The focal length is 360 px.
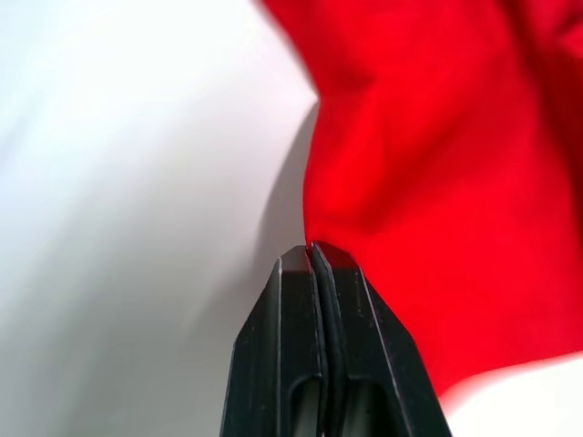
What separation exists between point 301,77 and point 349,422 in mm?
129

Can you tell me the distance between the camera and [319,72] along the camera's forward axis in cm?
15.0

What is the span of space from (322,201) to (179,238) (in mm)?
49

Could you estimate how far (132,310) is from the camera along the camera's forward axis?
0.108 m

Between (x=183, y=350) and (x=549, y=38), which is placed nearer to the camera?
(x=183, y=350)

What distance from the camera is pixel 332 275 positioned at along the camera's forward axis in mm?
72

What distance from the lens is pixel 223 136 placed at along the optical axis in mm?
136

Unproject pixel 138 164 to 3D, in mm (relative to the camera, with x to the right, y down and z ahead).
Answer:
(-54, -19, 126)

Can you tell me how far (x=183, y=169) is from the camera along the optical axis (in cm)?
12.8

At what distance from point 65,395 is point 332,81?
140 millimetres

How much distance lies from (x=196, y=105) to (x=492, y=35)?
5.73 inches

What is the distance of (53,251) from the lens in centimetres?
11.1

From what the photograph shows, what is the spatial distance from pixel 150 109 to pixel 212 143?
2.7 cm

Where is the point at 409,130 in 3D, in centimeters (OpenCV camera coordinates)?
(4.5, -3.3, 13.7)

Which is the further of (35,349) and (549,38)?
(549,38)

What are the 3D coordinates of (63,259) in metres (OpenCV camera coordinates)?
(-0.071, 0.013, 0.111)

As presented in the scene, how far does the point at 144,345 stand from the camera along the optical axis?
10.5 centimetres

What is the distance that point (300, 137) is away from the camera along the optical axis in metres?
0.137

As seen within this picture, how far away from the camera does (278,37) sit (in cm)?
15.8

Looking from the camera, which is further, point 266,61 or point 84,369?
point 266,61

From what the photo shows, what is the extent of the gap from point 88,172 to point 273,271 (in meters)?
0.086
